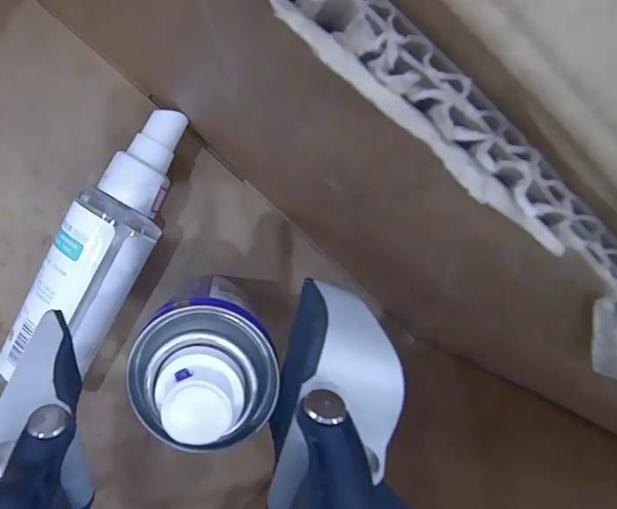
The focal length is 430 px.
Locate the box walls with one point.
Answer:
[439,2]

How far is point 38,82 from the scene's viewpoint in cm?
18.6

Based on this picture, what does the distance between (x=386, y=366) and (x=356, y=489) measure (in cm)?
2.8

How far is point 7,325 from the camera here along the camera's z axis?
7.36 inches

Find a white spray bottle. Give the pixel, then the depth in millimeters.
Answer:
(88, 257), 158 millimeters

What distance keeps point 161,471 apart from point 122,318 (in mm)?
86

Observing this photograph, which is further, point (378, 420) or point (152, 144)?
point (152, 144)

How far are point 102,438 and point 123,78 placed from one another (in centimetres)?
18.4

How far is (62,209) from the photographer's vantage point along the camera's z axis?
0.19 m

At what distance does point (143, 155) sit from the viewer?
0.567 ft

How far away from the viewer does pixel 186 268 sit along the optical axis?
0.21 metres

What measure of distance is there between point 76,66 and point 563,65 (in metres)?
0.20

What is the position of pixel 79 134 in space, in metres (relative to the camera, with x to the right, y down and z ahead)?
(-0.109, -0.057, 0.191)

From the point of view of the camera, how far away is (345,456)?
77 millimetres

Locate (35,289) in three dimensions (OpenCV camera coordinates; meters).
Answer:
(-0.115, 0.016, 0.160)

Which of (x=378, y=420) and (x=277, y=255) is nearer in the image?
(x=378, y=420)

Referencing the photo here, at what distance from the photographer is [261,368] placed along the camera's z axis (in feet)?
0.35

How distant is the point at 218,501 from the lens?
0.22 m
